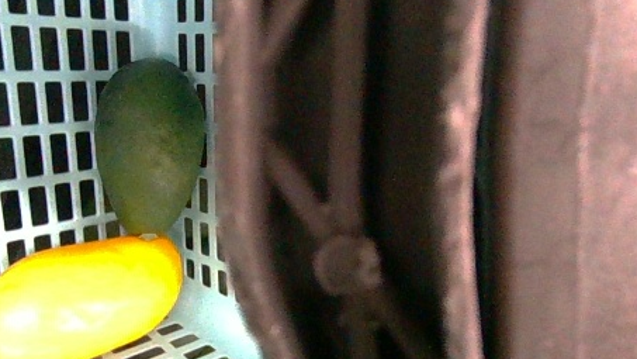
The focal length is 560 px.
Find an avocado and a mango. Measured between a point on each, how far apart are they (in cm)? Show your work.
Avocado: pixel (151, 142), depth ≈ 26.5 cm
Mango: pixel (69, 306), depth ≈ 26.4 cm
Difference across the image ≈ 8.6 cm
Depth difference = 26.5 - 26.4 = 0.1 cm
Total distance = √(difference across the image² + depth difference²) = √(8.6² + 0.1²) = 8.6 cm
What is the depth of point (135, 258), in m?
0.287
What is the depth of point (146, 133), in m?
0.264
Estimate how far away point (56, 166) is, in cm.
29.0
